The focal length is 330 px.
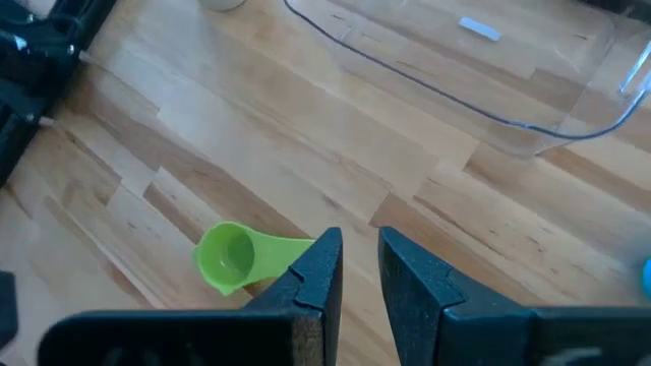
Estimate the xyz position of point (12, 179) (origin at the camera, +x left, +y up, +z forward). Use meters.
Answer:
(0.465, 0.007, 0.475)

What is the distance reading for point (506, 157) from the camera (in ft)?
0.968

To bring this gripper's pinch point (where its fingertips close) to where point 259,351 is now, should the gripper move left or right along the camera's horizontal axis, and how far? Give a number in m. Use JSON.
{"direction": "left", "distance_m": 0.018}

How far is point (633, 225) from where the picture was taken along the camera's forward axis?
0.262 metres

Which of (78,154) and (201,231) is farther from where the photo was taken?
(78,154)

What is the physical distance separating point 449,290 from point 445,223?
25.1 cm

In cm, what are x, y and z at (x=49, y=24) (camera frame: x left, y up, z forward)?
(39.7, 22.4, 45.9)

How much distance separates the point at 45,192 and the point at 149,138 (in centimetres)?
18.5

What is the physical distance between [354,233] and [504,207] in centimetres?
13.7

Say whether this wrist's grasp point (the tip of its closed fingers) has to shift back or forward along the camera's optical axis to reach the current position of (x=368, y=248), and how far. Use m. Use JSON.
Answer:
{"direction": "forward", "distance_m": 0.210}

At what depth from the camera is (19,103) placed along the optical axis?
1.462 feet

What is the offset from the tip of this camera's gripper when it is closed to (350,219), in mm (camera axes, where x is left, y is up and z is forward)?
(-8, -16, 219)

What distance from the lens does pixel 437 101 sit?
31.9 centimetres

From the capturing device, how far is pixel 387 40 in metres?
0.342

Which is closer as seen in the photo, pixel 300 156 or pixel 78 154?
pixel 300 156

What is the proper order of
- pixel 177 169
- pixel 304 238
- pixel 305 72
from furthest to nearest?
1. pixel 177 169
2. pixel 305 72
3. pixel 304 238

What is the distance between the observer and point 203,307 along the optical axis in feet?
1.181

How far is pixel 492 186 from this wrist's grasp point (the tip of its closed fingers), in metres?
0.229

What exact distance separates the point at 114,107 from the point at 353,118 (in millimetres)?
331

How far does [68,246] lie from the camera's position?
42.7 cm

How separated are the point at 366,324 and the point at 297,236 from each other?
10.9cm

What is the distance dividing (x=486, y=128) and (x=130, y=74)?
1.459 ft

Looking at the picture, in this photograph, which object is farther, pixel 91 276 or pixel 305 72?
pixel 91 276

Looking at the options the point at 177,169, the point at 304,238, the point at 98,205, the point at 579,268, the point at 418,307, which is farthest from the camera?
the point at 98,205

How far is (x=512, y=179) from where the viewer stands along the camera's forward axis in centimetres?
29.1

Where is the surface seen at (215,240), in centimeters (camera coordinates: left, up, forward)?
(12.0, -5.8, 33.8)

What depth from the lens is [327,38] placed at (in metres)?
0.362
